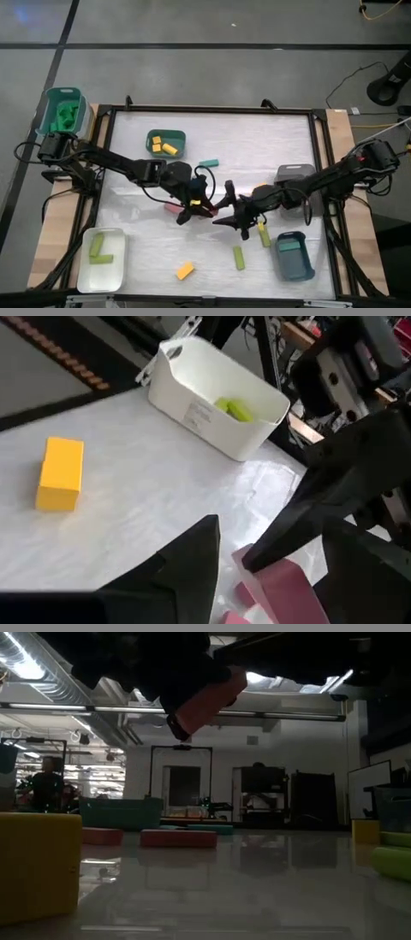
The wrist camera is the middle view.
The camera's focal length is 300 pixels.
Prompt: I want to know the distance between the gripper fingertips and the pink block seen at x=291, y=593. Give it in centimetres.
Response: roughly 2.3 cm

